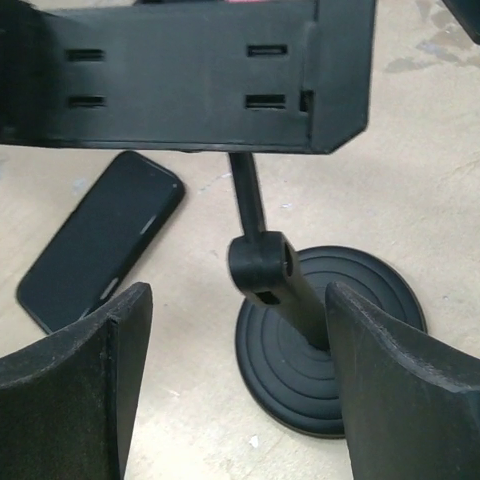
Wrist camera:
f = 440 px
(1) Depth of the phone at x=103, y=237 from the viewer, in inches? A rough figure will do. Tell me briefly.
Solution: The camera is separated from the phone at x=103, y=237 by 13 in.
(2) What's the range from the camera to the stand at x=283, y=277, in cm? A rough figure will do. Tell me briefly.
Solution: From the viewpoint of this photo, the stand at x=283, y=277 is 13 cm away.
